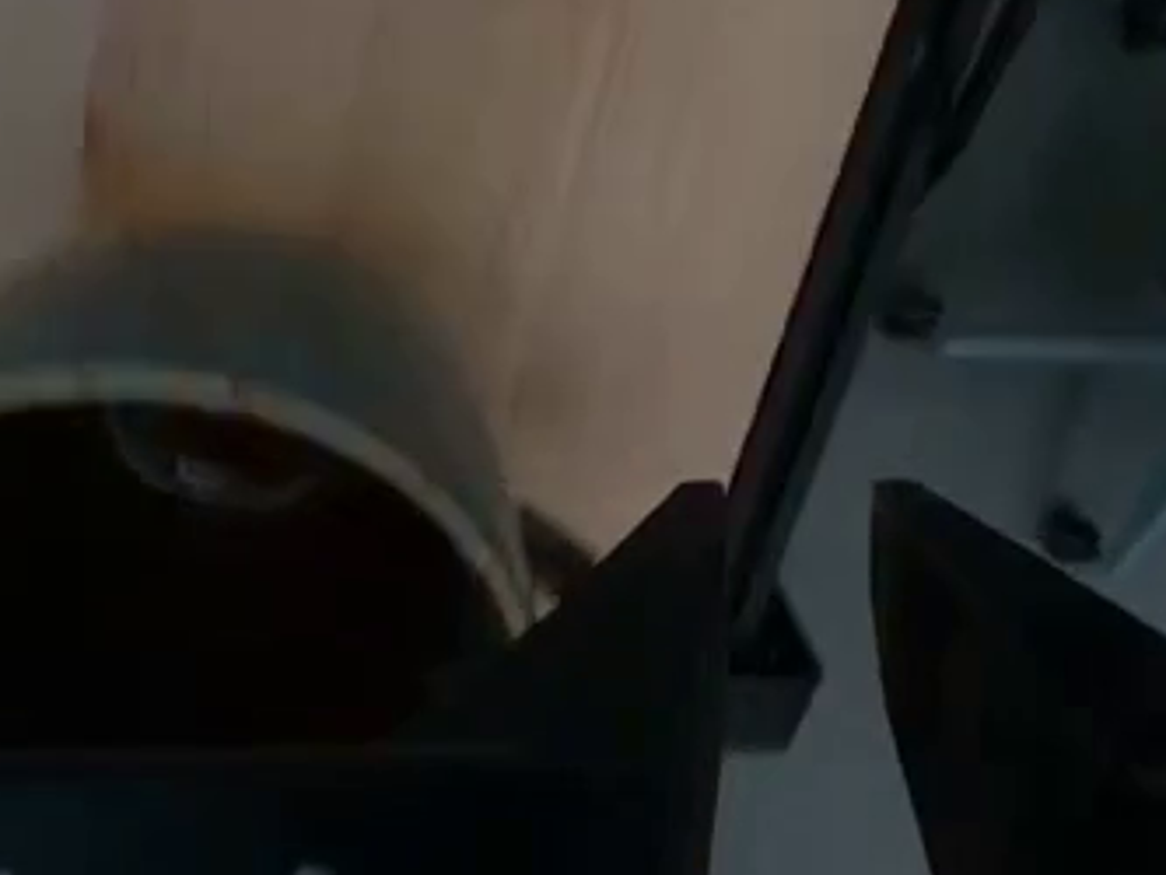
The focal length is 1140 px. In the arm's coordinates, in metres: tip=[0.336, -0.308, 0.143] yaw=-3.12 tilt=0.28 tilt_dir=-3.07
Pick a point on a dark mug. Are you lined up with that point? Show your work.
Dark mug: pixel (110, 523)
Going straight down, the gripper lands at: (563, 210)
Offset right in the image ≈ -0.096 m
Offset up in the image ≈ -0.054 m
Image right, in the arm's axes = (cos(yaw), sin(yaw)) = (cos(-3.12), sin(-3.12)) = (-1.000, -0.022)
Image up, in the arm's axes = (-sin(yaw), cos(yaw)) = (0.022, -1.000)
Move = offset right × image right + offset up × image up = -0.096 × (-1.000, -0.022) + (-0.054) × (0.022, -1.000) = (0.095, 0.056) m
New position = tip + move = (0.336, -0.308) + (0.095, 0.056) = (0.431, -0.252) m
Length of the move = √(0.095² + 0.056²) = 0.110 m
Lined up (within 0.02 m)? 0.110 ≥ 0.02, so no
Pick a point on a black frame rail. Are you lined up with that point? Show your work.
Black frame rail: pixel (859, 225)
Going straight down, the gripper lands at: (563, 210)
Offset right in the image ≈ 0.070 m
Offset up in the image ≈ -0.009 m
Image right, in the arm's axes = (cos(yaw), sin(yaw)) = (cos(-3.12), sin(-3.12)) = (-1.000, -0.022)
Image up, in the arm's axes = (-sin(yaw), cos(yaw)) = (0.022, -1.000)
Move = offset right × image right + offset up × image up = 0.070 × (-1.000, -0.022) + (-0.009) × (0.022, -1.000) = (-0.070, 0.007) m
New position = tip + move = (0.336, -0.308) + (-0.070, 0.007) = (0.266, -0.301) m
Length of the move = √((-0.070)² + 0.007²) = 0.070 m
Lined up (within 0.02 m)? 0.070 ≥ 0.02, so no
